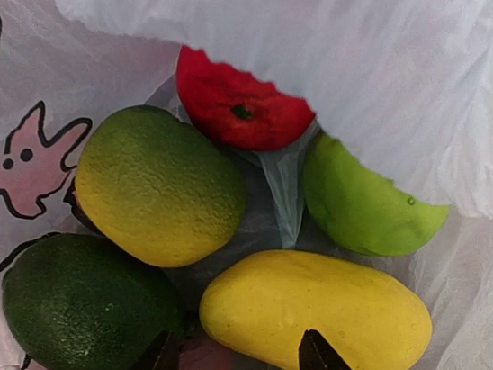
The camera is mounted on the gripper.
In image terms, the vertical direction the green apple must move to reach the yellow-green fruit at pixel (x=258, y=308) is down.
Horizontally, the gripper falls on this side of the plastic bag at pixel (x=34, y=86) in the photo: right
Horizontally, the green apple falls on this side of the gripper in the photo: right
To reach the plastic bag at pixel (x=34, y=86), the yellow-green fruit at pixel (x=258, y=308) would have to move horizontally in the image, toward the left.
